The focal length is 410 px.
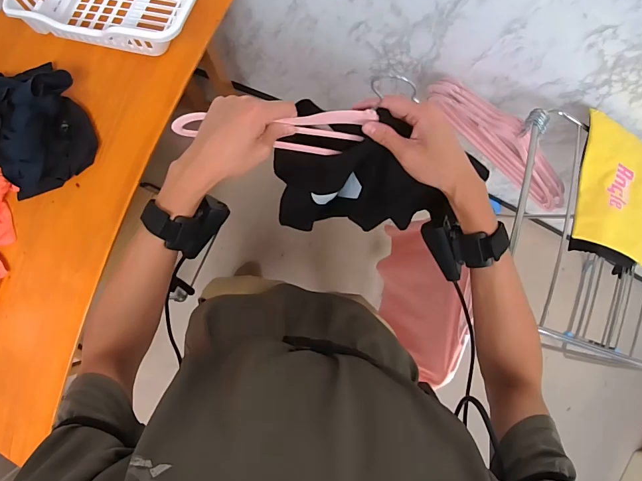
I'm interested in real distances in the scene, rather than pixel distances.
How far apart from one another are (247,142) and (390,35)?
658 mm

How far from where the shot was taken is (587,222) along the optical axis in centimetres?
72.3

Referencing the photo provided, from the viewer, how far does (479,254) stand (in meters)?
0.39

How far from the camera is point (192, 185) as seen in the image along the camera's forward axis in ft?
1.22

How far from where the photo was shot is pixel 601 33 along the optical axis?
564 millimetres

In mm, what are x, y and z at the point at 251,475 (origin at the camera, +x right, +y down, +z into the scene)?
(-38, 143, 214)

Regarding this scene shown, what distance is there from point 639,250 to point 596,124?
0.31 meters

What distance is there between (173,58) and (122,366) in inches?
24.01

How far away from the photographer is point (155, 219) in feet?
1.20

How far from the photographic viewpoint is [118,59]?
0.69m

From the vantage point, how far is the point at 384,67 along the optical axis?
0.98 m

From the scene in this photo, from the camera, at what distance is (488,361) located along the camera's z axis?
1.333 feet

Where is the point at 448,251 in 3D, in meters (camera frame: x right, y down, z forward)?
(0.138, 0.014, 0.427)

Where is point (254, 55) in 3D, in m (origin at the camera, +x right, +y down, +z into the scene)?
(-0.200, -0.567, 1.157)

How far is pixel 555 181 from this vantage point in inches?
33.21

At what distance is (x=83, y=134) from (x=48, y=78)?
12.5cm

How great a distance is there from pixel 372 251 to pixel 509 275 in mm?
1138

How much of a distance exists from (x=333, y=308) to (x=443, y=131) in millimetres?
274
